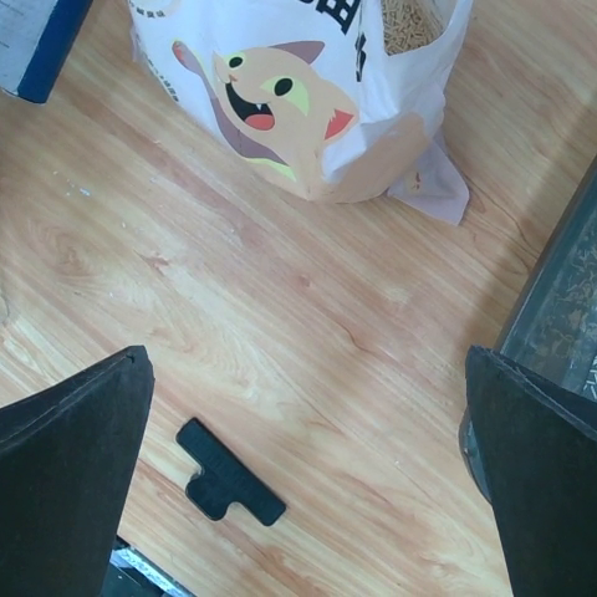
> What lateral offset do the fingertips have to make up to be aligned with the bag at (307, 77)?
From here, 0.2 inches to the right.
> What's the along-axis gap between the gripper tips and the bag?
6.0 inches in the pointing direction.
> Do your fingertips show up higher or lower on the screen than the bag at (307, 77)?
In the photo, the fingertips appear lower than the bag at (307, 77).
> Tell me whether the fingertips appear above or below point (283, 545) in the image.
The fingertips appear above point (283, 545) in the image.
